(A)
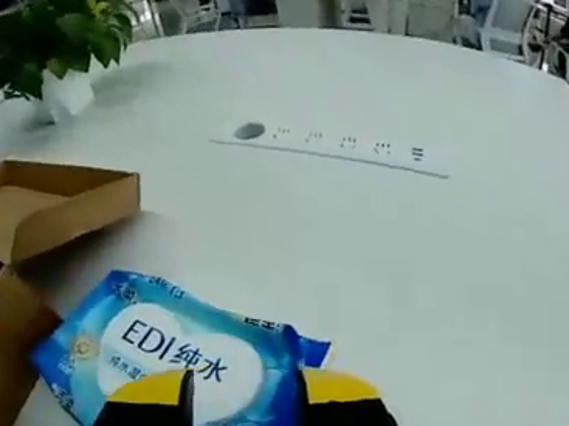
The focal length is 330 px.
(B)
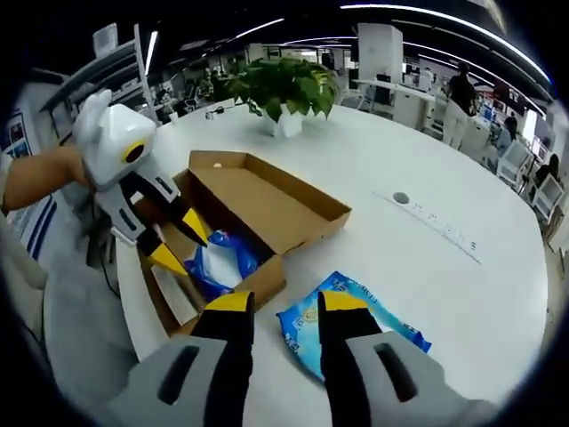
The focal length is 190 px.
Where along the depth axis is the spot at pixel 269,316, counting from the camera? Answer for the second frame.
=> 22.5 cm
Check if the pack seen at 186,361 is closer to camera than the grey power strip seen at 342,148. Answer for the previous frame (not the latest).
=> Yes
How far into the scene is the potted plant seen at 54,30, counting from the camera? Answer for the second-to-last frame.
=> 41.5 cm
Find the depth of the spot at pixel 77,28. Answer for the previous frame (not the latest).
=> 42.0 cm
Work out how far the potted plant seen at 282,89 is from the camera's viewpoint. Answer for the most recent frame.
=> 47.1 cm
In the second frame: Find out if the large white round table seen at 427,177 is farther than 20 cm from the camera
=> Yes
